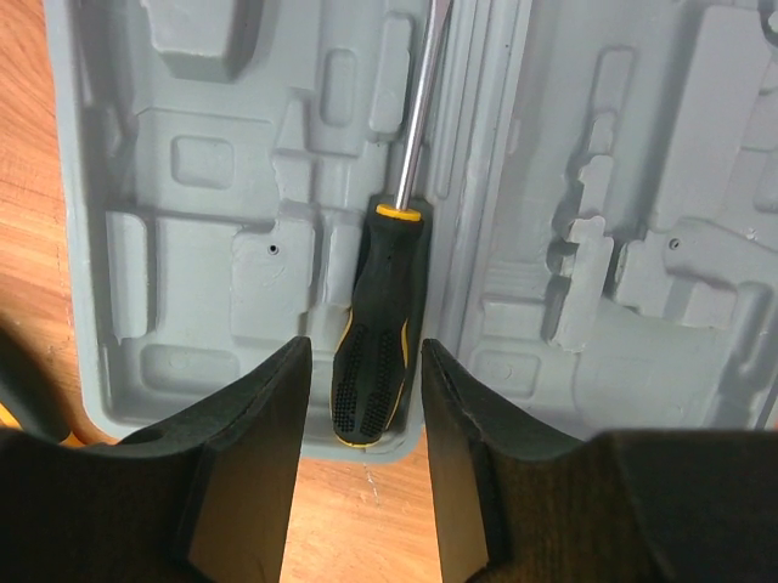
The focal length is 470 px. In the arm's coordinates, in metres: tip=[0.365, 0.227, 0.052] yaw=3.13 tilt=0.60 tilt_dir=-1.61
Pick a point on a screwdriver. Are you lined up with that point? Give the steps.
Screwdriver: pixel (371, 363)
Going straight down, the gripper lands at: (365, 347)
Gap right in the picture ~ 0.002 m
Gap up in the picture ~ -0.006 m
Picture right, in the arm's axes = (cos(yaw), sin(yaw)) = (cos(3.13), sin(3.13)) = (-1.000, 0.012)
Picture up, in the arm's axes = (-sin(yaw), cos(yaw)) = (-0.012, -1.000)
Move = gap right * picture right + gap up * picture up = 0.002 * (-1.000, 0.012) + (-0.006) * (-0.012, -1.000) = (-0.002, 0.006) m
Target = tip + move = (0.365, 0.227) + (-0.002, 0.006) = (0.363, 0.233) m
Distance to move = sqrt((-0.002)**2 + 0.006**2) = 0.006 m
Lined up (within 0.02 m)? 0.006 < 0.02, so yes
